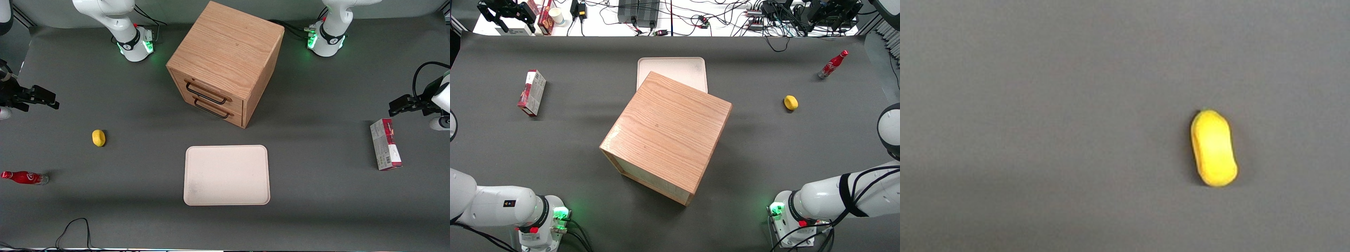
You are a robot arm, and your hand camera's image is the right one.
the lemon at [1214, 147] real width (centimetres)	4.3
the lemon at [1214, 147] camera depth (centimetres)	55.1
